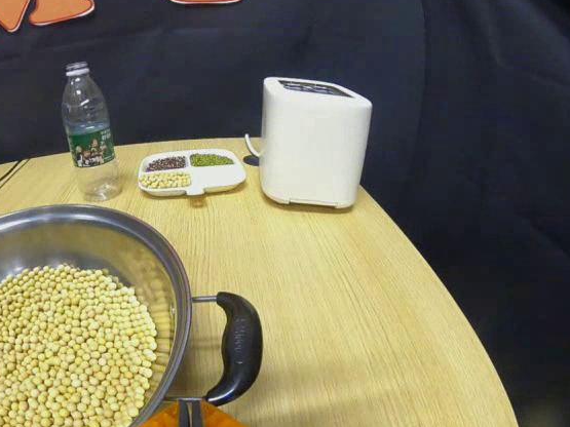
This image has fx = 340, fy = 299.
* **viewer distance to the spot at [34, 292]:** 0.213 metres.
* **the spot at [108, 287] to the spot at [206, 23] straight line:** 0.645 metres.
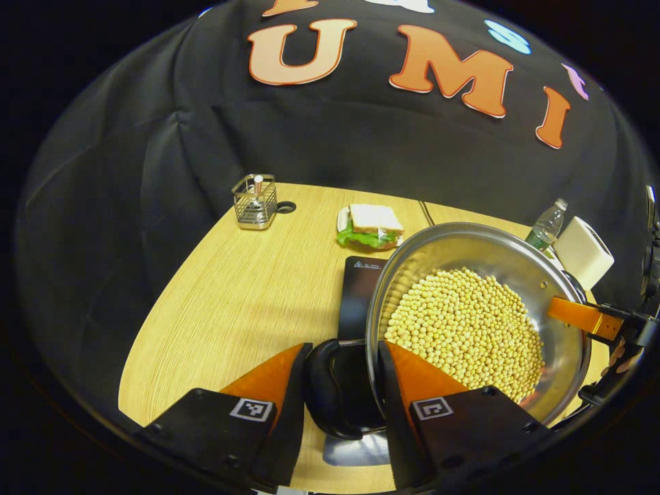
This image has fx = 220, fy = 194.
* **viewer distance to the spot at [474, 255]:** 0.235 metres.
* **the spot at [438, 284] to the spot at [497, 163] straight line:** 0.425 metres.
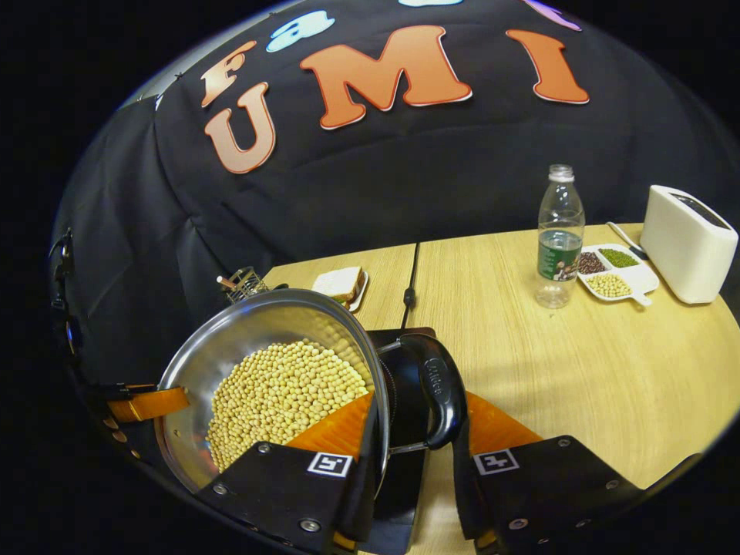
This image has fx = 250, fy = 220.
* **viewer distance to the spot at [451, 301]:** 0.377 metres.
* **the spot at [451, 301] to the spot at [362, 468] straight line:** 0.342 metres.
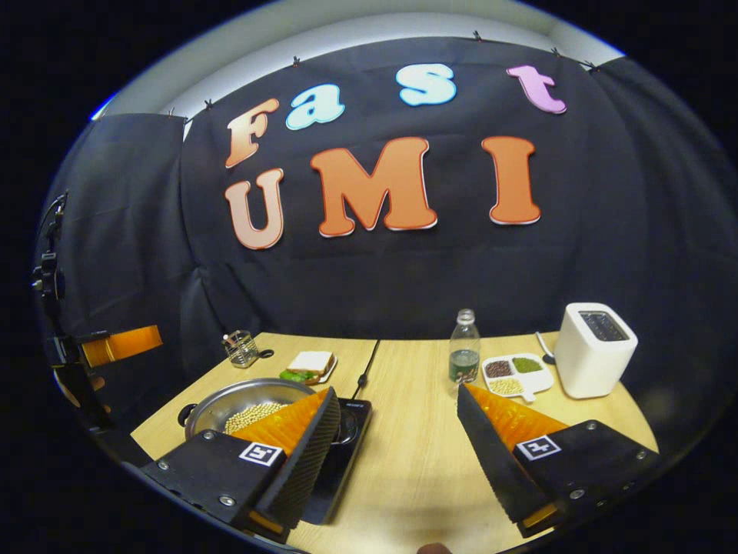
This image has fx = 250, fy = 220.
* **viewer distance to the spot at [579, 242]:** 0.534 metres.
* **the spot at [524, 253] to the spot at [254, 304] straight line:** 0.950 metres.
